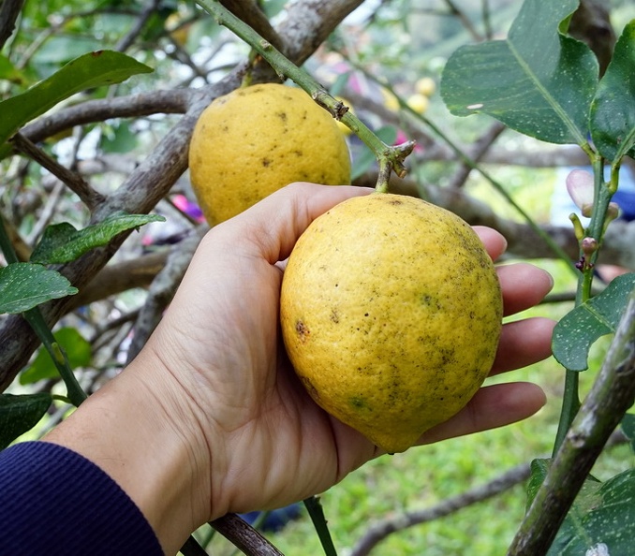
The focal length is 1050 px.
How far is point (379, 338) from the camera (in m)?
0.400
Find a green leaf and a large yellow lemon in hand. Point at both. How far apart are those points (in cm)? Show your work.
Green leaf: at (84, 238), depth: about 43.3 cm
Large yellow lemon in hand: at (391, 315), depth: about 39.8 cm
Gap in the image plane: about 12.7 cm
Depth gap = 43.3 - 39.8 = 3.5 cm
Distance = sqrt(gap in the image plane^2 + depth gap^2) = sqrt(12.7^2 + 3.5^2) = 13.2 cm
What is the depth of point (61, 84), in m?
0.453
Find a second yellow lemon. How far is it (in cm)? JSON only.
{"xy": [262, 147], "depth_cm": 47.7}
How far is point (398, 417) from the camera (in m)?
0.413
